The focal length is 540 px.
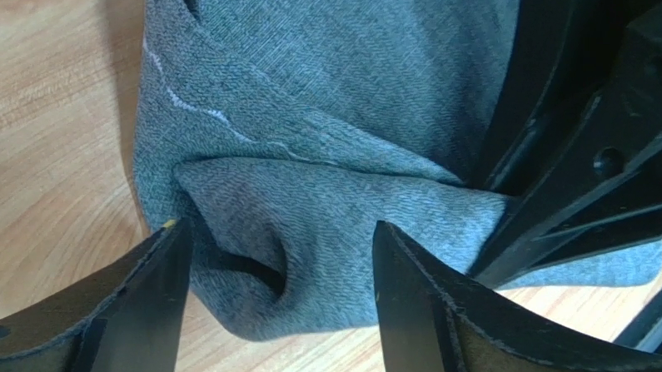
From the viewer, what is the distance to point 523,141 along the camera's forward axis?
0.618 ft

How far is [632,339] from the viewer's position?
1.051 feet

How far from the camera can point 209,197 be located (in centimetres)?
16.1

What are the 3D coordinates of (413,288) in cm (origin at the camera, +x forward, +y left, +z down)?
(10.7, -1.6, 2.0)

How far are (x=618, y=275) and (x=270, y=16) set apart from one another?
0.601 feet

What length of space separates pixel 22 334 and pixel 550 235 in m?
0.169

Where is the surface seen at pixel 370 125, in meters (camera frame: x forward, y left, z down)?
(0.214, -0.015, -0.024)

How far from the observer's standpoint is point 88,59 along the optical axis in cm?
16.1

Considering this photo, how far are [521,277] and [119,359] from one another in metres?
0.167

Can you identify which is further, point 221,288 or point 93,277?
point 221,288

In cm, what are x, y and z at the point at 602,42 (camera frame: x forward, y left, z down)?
(17.0, -8.2, -4.4)

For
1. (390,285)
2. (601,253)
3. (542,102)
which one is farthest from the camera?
(601,253)

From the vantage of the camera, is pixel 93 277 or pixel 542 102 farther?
pixel 542 102

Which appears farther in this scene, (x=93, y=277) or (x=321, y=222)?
(x=321, y=222)

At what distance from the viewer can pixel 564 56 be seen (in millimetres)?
167

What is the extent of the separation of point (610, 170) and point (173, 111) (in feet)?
0.427

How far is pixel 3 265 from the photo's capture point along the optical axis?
0.150 meters

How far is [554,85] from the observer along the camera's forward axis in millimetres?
175

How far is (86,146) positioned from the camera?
0.161 metres

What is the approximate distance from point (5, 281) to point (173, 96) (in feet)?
0.241

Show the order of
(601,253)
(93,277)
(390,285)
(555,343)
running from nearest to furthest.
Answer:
(555,343) < (93,277) < (390,285) < (601,253)

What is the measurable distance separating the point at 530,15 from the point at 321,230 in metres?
0.091

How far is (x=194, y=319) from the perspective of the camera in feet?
0.596
